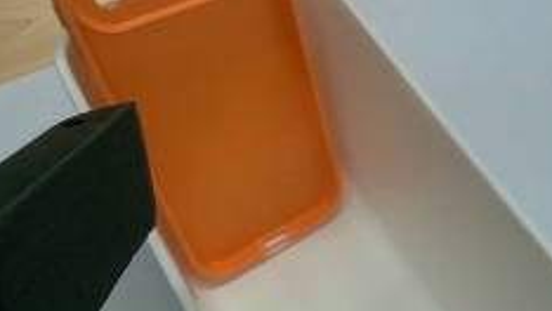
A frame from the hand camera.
How far does the camera sit from the white bin at (432, 274)? Tell me briefly. The camera is 8.3 inches from the white bin at (432, 274).
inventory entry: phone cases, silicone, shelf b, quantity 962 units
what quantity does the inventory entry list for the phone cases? the entry lists 962 units.
Find the distance between the point at (199, 234) and the camera. Tell me briefly. Approximately 8.7 inches.
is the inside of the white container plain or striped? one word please plain
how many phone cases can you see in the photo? just one
In this picture, how far from the camera is the point at (468, 116)? Tell me briefly. I'd say 10.7 inches.
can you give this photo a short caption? orange phone case in a white bin
